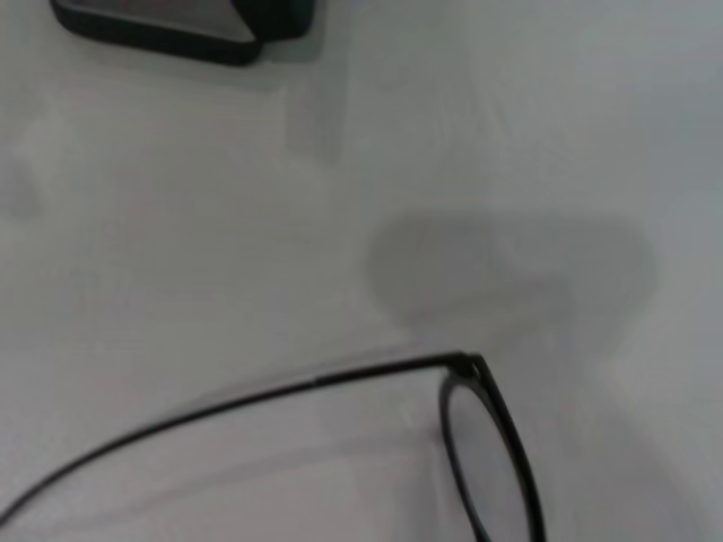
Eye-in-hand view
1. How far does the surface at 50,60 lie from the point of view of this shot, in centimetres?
27.6
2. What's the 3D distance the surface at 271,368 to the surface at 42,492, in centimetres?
9.1
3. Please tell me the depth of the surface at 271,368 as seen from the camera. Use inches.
10.7
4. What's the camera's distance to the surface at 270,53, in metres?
0.289
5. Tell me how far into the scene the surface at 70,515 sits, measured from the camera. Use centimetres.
24.7
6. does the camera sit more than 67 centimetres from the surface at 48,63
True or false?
false
